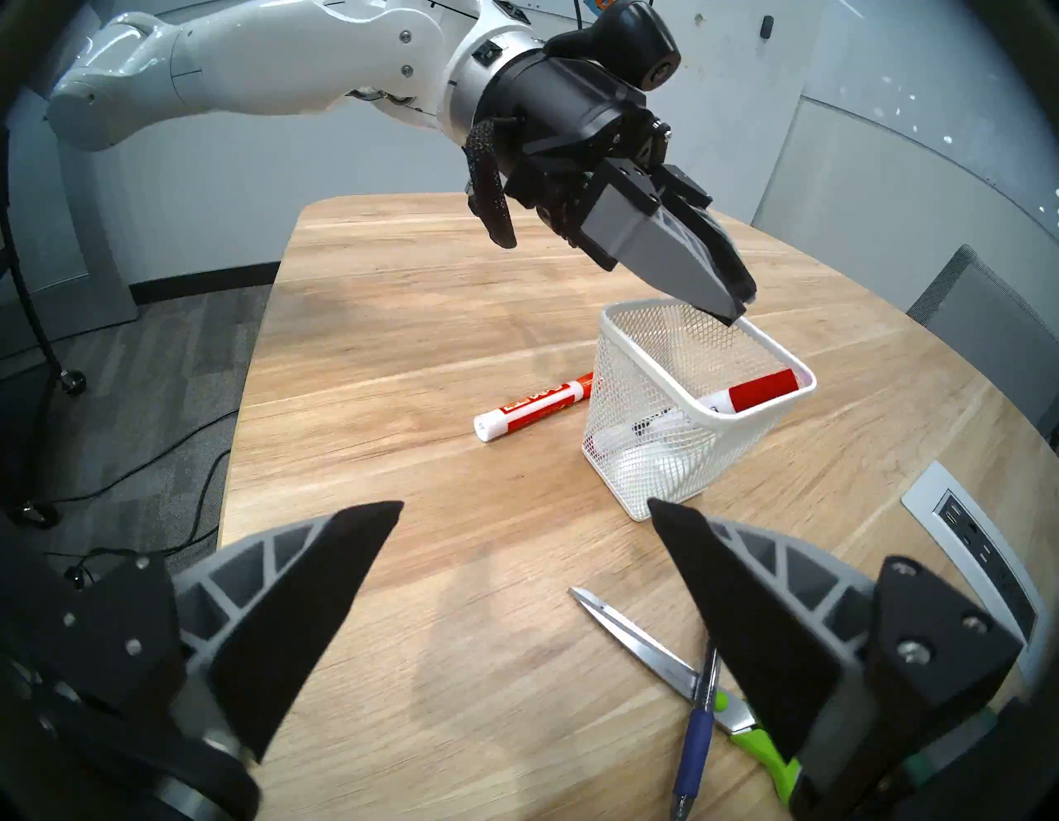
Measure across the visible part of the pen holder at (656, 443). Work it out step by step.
True span ≈ 13.2 cm
Opposite edges: (589, 460), (743, 318)
Span in the image = √((743 - 589)² + (460 - 318)²) = 209 px
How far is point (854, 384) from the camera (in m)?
0.424
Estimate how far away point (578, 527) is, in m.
0.243
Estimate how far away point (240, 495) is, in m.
0.223
